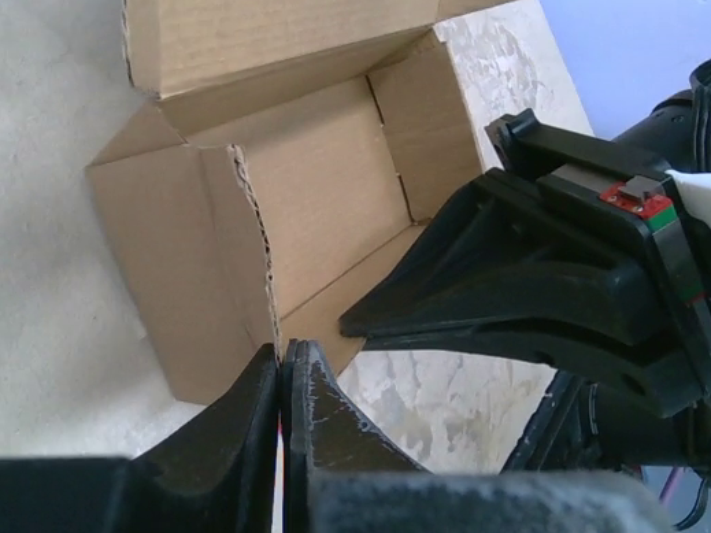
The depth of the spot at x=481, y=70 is 443 millimeters.
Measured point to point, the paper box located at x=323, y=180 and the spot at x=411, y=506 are 270 millimeters apart.
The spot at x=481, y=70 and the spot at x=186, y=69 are 329 millimeters apart.
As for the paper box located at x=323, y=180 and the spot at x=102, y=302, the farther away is the paper box located at x=323, y=180.
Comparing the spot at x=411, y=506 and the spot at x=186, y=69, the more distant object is the spot at x=186, y=69.
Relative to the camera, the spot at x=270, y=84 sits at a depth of 221 millimeters.
